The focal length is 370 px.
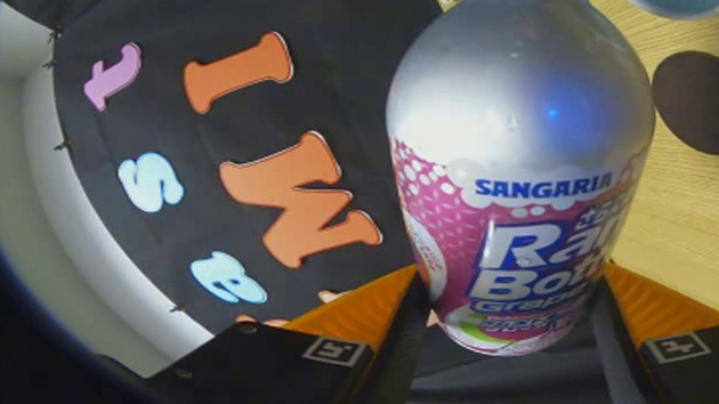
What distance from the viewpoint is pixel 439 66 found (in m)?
0.061

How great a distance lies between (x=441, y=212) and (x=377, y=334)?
0.055m

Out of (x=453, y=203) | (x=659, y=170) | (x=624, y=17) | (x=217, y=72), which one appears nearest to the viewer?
(x=453, y=203)

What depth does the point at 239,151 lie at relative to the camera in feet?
2.227

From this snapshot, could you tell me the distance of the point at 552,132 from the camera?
53 millimetres

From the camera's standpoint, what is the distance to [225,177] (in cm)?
69.4

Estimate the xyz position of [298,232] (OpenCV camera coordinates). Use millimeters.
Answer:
(-128, 81, 702)

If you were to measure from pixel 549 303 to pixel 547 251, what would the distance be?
0.119 ft

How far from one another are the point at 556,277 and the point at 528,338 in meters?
0.058

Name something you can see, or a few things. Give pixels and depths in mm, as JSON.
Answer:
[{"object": "bottle", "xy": [517, 135], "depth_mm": 55}, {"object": "coaster", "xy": [705, 102], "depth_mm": 148}]

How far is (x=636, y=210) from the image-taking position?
1.006 ft

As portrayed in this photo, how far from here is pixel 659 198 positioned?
256 millimetres

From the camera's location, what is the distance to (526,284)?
0.086m

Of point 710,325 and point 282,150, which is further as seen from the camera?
point 282,150

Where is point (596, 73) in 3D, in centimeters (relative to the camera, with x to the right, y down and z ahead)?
(4.0, -2.9, 4.9)

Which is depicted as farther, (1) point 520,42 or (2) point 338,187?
(2) point 338,187

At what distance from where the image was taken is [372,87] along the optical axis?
62.4 cm

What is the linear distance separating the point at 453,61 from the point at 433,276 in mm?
80
